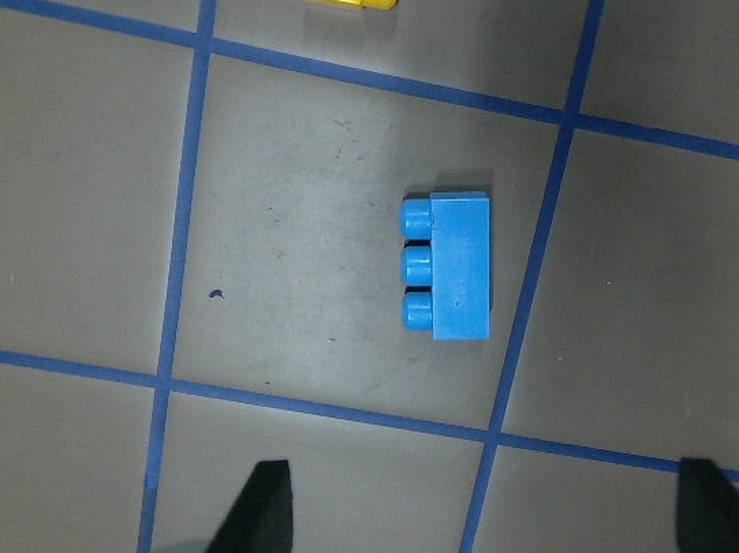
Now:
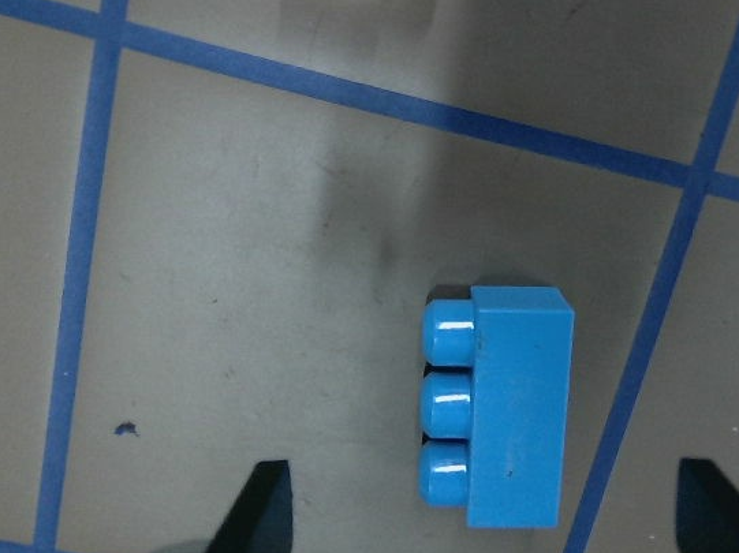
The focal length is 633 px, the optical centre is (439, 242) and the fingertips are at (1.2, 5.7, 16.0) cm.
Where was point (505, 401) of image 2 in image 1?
[451, 258]
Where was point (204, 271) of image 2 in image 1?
[263, 189]
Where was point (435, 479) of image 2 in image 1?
[411, 312]
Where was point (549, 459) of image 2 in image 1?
[481, 293]
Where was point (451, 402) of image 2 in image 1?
[419, 263]
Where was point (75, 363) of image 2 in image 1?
[184, 251]
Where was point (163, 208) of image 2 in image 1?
[236, 150]
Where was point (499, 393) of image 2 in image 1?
[447, 253]
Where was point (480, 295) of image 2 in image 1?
[434, 196]
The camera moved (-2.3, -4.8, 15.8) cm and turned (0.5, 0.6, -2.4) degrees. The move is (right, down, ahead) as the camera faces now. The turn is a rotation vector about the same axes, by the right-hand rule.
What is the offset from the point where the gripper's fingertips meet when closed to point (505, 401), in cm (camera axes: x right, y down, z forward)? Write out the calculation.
Match in image 1: (451, 258)
Lens distortion: small
Corrected for the turn = (451, 258) rotated by (-0.5, -0.6, 2.4) degrees = (444, 264)
Parallax in y = 264 - 401 = -137 px
Pixels from centre = 264 - 242 = 22 px
Depth = (focal length * move down - pixels from centre * move ahead) / parallax = (633 * (-4.8) - 22 * 15.8) / (-137) = (-3038.4 - 347.6) / (-137) = -3386 / (-137) = 24.7 cm
Right of the camera = (x - centre x) * depth / focal length = (505 - 439) * 24.7 / 633 = 2.6 cm
Down from the camera = (y - centre y) * depth / focal length = (401 - 242) * 24.7 / 633 = 6.2 cm
From the fingertips = (right, down, depth) - fingertips = (2.6, 6.2, 24.7) - (1.2, 5.7, 16.0) = (1.4, 0.5, 8.7) cm
Between the fingers? no
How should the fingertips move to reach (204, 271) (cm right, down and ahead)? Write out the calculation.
Match in image 1: (263, 189)
Lens distortion: small
Corrected for the turn = (263, 189) rotated by (-0.5, -0.6, 2.4) degrees = (258, 187)
Parallax in y = 187 - 271 = -84 px
Pixels from centre = 187 - 242 = -55 px
Depth = (focal length * move down - pixels from centre * move ahead) / parallax = (633 * (-4.8) - (-55) * 15.8) / (-84) = (-3038.4 - (-869)) / (-84) = -2169.4 / (-84) = 25.8 cm
Right of the camera = (x - centre x) * depth / focal length = (204 - 439) * 25.8 / 633 = -9.6 cm
Down from the camera = (y - centre y) * depth / focal length = (271 - 242) * 25.8 / 633 = 1.2 cm
From the fingertips = (right, down, depth) - fingertips = (-9.6, 1.2, 25.8) - (1.2, 5.7, 16.0) = (-10.8, -4.5, 9.8) cm
Between the fingers? no
